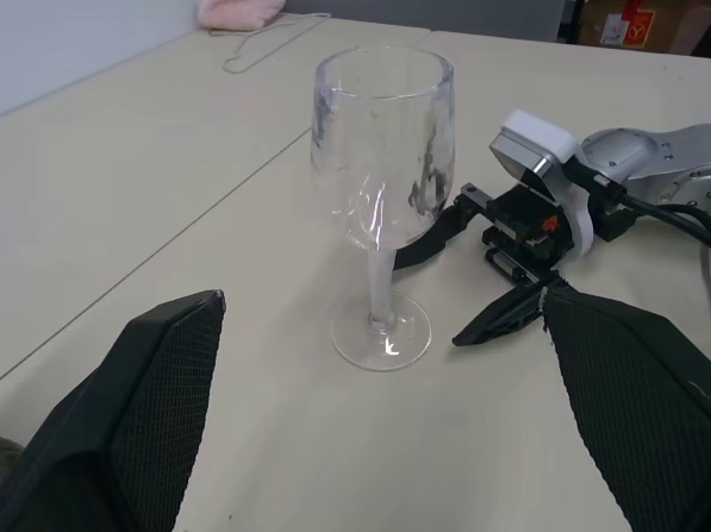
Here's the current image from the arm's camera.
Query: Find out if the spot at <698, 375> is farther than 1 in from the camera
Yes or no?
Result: Yes
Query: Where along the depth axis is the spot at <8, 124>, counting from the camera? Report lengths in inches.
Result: About 22.0 in from the camera.
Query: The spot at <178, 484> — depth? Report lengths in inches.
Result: It's about 3.0 in away.
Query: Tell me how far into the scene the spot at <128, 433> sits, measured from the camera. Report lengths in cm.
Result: Maybe 6.0 cm.
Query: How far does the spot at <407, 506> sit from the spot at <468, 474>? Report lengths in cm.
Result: Close to 3.5 cm.
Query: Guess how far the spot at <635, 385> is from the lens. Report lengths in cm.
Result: Around 7.3 cm.
